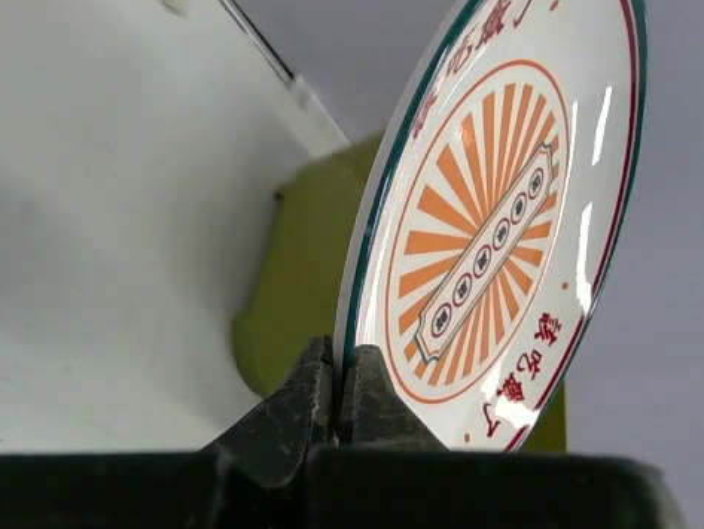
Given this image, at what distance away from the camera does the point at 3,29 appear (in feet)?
1.157

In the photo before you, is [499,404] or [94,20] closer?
[499,404]

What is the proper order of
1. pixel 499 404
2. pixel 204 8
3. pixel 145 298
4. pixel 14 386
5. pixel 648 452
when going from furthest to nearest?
pixel 648 452 → pixel 204 8 → pixel 145 298 → pixel 14 386 → pixel 499 404

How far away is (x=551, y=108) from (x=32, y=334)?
29.3cm

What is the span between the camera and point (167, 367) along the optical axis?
40.2 centimetres

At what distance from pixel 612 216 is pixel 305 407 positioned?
0.214 m

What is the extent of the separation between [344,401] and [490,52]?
0.369 feet

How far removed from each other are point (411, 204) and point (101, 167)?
29.5 cm

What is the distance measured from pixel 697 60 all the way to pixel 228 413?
0.513 metres

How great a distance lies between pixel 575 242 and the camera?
0.258 metres

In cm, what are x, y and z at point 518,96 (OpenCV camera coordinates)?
(5.4, -5.4, 18.8)

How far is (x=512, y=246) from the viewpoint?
8.86 inches

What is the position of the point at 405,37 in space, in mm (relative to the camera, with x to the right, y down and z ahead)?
(52, -216, 566)

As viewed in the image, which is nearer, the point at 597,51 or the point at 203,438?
the point at 597,51

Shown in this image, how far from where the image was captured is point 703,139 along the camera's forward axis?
591 millimetres

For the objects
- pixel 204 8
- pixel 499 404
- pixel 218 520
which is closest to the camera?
pixel 218 520

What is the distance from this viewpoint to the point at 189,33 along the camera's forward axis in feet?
1.604

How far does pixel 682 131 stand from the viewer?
0.589 meters

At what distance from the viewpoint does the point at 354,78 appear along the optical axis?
614mm

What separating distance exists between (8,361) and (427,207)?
0.262 m

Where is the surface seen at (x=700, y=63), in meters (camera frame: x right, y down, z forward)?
(0.319, -0.184, 0.528)

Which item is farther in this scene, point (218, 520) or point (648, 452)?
point (648, 452)

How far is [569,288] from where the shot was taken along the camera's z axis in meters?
0.264
